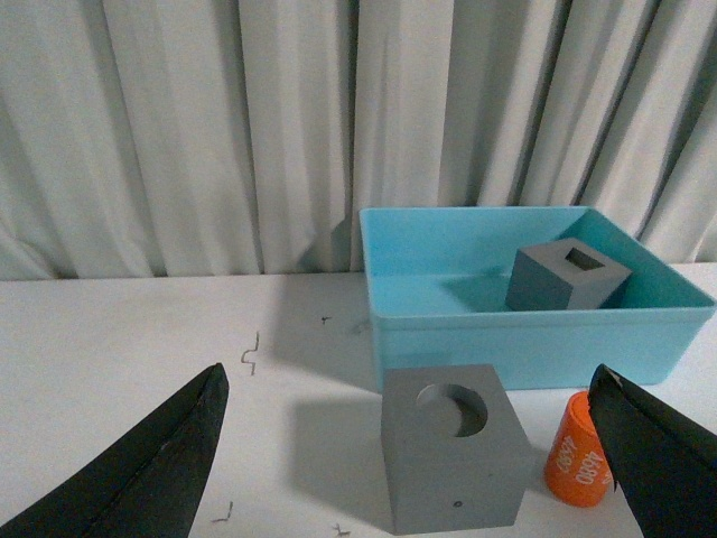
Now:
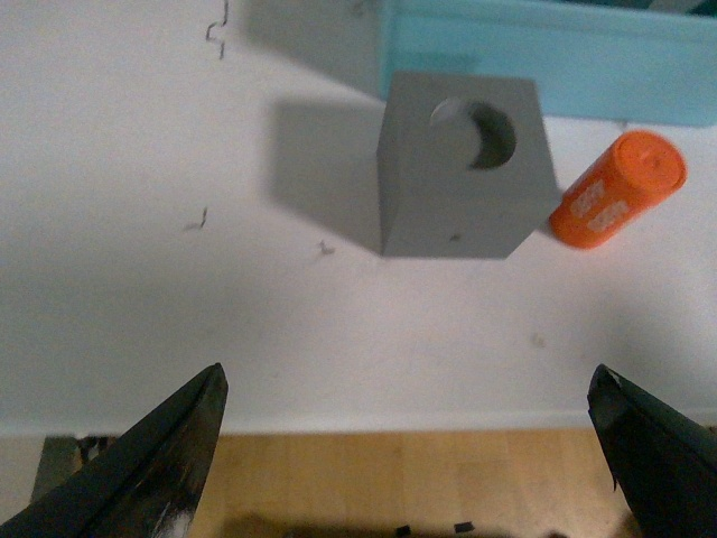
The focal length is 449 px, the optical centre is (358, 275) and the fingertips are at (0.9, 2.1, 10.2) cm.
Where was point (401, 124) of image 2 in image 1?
[394, 409]
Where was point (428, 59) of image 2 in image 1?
[410, 359]
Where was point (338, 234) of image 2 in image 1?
[353, 515]
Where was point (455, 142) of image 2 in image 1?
[439, 418]
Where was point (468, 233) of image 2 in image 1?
[467, 497]
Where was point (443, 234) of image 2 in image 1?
[445, 502]
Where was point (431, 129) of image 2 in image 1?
[419, 409]
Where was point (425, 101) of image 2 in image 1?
[410, 388]
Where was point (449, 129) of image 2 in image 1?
[433, 408]
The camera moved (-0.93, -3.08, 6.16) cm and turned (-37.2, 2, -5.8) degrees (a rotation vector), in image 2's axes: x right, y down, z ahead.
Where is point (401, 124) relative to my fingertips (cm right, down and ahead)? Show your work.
In image 1: (394, 409)
Lens distortion: small
Without the rotation = (394, 409) rotated by (37.2, -2, 5.8) degrees = (380, 109)
Parallax in x = 380 − 401 = -21 px
Pixels from centre = 380 − 358 = 22 px
Depth = (focal length × move right − pixels from centre × move ahead) / parallax = (449 × (-0.93) − 22 × 6.16) / (-21) = (-417.57 − 135.52) / (-21) = -553.09 / (-21) = 26.3 cm
Right of the camera = (x − centre x) × depth / focal length = (401 − 358) × 26.3 / 449 = 2.5 cm
Down from the camera = (y − centre y) × depth / focal length = (124 − 275) × 26.3 / 449 = -8.8 cm
From the fingertips = (right, down, depth) − fingertips = (2.5, -8.8, 26.3) − (0.9, 2.1, 10.2) = (1.6, -10.9, 16.1) cm
Is that point where the fingertips would close? no
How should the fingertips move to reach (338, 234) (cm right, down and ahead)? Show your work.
In image 1: (353, 515)
Lens distortion: small, but there's too little parallax to triangulate reliably
Depth by eye ≈ 31.6 cm
Right of the camera = (x − centre x) × depth / focal length = (338 − 358) × 31.6 / 449 = -1.4 cm
Down from the camera = (y − centre y) × depth / focal length = (234 − 275) × 31.6 / 449 = -2.9 cm
From the fingertips = (right, down, depth) − fingertips = (-1.4, -2.9, 31.6) − (0.9, 2.1, 10.2) = (-2.3, -5.0, 21.4) cm
Is that point where the fingertips would close? no
